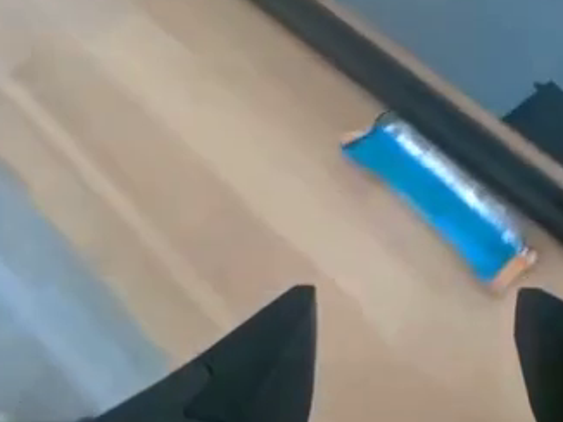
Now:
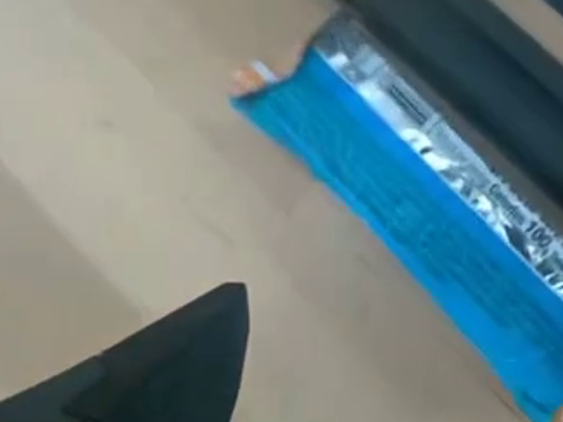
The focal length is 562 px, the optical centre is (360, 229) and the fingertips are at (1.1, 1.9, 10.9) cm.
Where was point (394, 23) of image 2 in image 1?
[414, 113]
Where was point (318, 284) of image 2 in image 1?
[378, 229]
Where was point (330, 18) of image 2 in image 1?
[385, 111]
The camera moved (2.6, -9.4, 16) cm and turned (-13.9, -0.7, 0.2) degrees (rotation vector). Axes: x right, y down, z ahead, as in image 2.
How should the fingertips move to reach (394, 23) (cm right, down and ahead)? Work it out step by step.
In image 1: (414, 113)
Lens distortion: small
Corrected for the turn = (414, 113) rotated by (13.9, 0.7, -0.2) degrees = (425, -40)
Disparity in y = -40 - 23 = -63 px
Pixels from centre = -40 - 229 = -269 px
Depth = (focal length * move down - pixels from centre * move ahead) / disparity = (562 * (-9.4) - (-269) * 16) / (-63) = (-5282.8 - (-4304)) / (-63) = -978.8 / (-63) = 15.5 cm
Right of the camera = (x - centre x) * depth / focal length = (394 - 360) * 15.5 / 562 = 0.9 cm
Down from the camera = (y - centre y) * depth / focal length = (23 - 229) * 15.5 / 562 = -5.7 cm
From the fingertips = (right, down, depth) - fingertips = (0.9, -5.7, 15.5) - (1.1, 1.9, 10.9) = (-0.2, -7.6, 4.6) cm
Between the fingers? no
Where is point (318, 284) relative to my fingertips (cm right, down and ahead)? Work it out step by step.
In image 1: (378, 229)
Lens distortion: small
Corrected for the turn = (378, 229) rotated by (13.9, 0.7, -0.2) degrees = (385, 90)
Disparity in y = 90 - 284 = -194 px
Pixels from centre = 90 - 229 = -139 px
Depth = (focal length * move down - pixels from centre * move ahead) / disparity = (562 * (-9.4) - (-139) * 16) / (-194) = (-5282.8 - (-2224)) / (-194) = -3058.8 / (-194) = 15.8 cm
Right of the camera = (x - centre x) * depth / focal length = (318 - 360) * 15.8 / 562 = -1.2 cm
Down from the camera = (y - centre y) * depth / focal length = (284 - 229) * 15.8 / 562 = 1.5 cm
From the fingertips = (right, down, depth) - fingertips = (-1.2, 1.5, 15.8) - (1.1, 1.9, 10.9) = (-2.3, -0.4, 4.9) cm
Between the fingers? no
